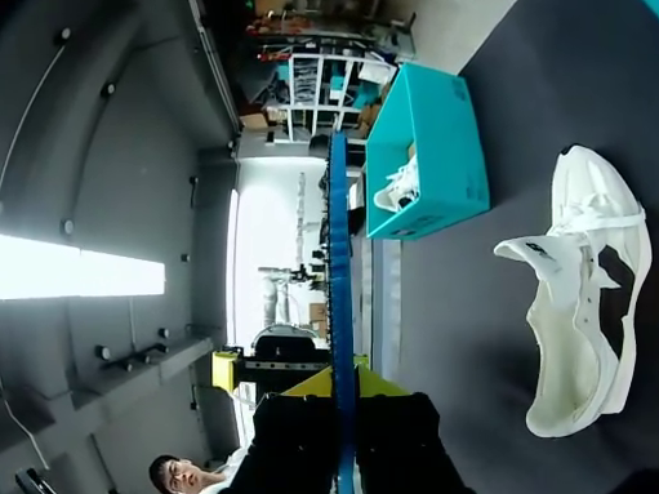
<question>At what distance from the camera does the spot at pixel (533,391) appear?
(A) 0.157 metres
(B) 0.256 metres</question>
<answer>(B) 0.256 metres</answer>
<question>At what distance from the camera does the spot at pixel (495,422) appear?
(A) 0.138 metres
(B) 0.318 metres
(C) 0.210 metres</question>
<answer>(B) 0.318 metres</answer>
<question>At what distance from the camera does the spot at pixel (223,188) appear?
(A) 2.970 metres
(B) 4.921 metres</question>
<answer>(B) 4.921 metres</answer>
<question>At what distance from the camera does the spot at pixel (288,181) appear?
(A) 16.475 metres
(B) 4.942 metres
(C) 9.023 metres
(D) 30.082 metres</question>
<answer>(B) 4.942 metres</answer>
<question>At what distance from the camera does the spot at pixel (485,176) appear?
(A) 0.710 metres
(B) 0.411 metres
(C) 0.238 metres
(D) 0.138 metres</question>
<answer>(B) 0.411 metres</answer>
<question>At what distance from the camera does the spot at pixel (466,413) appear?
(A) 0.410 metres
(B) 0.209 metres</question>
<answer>(A) 0.410 metres</answer>
